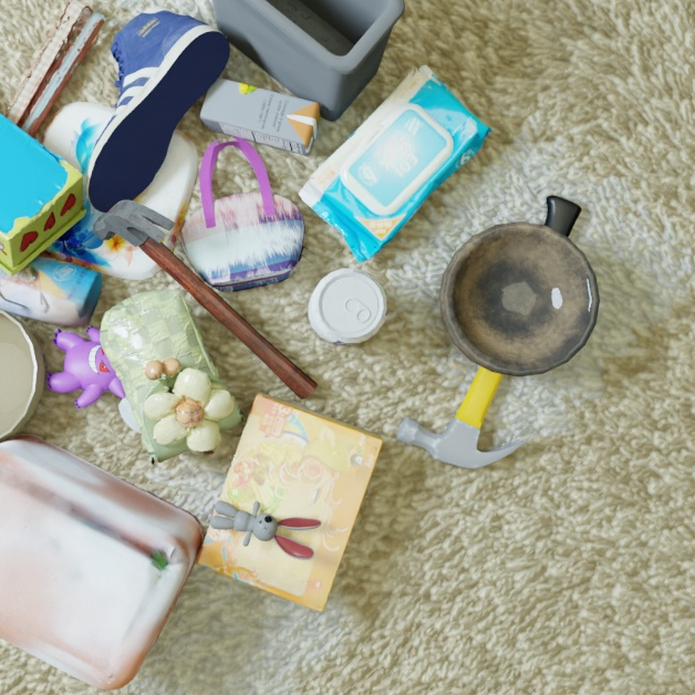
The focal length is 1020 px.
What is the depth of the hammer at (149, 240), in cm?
110.5
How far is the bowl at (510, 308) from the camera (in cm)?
108.2
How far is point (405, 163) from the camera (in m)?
1.095
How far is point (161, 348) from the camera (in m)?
1.016
